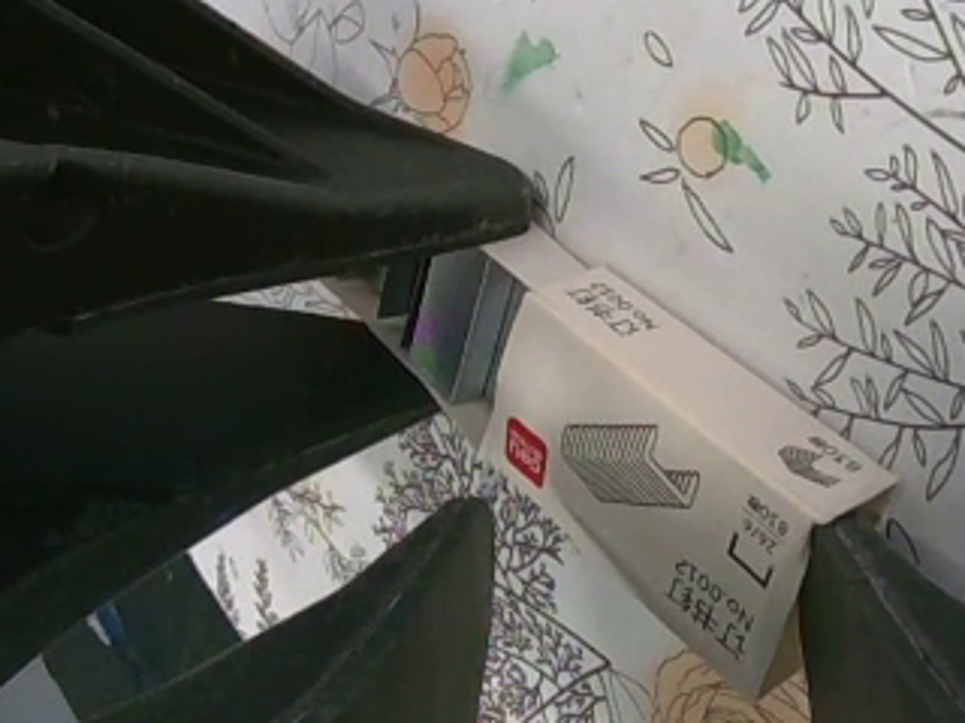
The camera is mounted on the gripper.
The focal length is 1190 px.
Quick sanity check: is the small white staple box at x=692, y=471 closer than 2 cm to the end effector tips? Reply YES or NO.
YES
